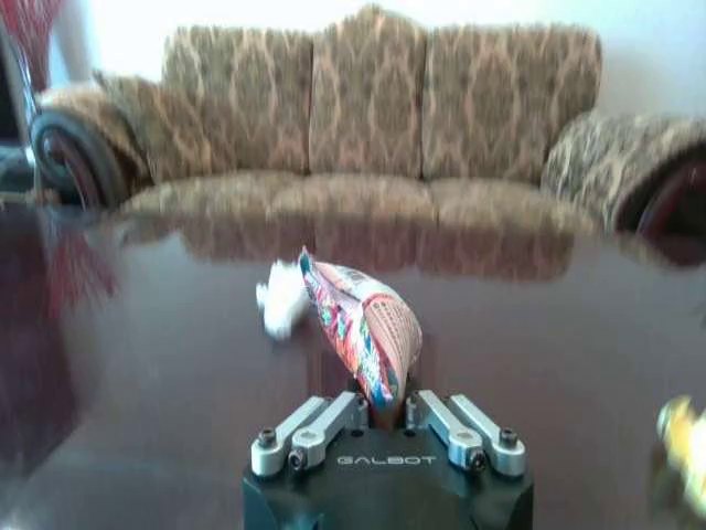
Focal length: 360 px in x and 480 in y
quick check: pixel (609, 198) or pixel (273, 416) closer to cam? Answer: pixel (273, 416)
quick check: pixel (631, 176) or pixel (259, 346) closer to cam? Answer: pixel (259, 346)
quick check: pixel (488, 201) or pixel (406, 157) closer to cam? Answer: pixel (488, 201)
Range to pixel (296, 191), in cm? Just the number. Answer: 128.9
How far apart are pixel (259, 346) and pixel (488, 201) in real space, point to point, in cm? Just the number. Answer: 100.9
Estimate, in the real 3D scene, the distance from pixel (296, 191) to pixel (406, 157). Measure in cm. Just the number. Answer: 62.3
